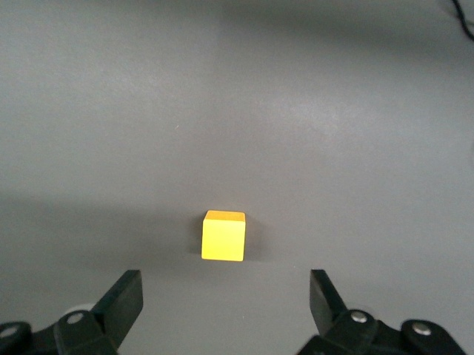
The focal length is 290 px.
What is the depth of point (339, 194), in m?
0.387
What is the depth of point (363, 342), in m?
0.091
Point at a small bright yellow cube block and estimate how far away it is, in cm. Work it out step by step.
Location: (223, 225)
Edge pixels: (202, 234), (244, 237)
Size in the image = sqrt((244 - 202)^2 + (237 - 234)^2) = 42 px
Real size: about 5.0 cm
Depth = focal length * real size / size in the image = 290 * 5.0 / 42 = 34.5 cm
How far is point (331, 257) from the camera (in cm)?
39.6
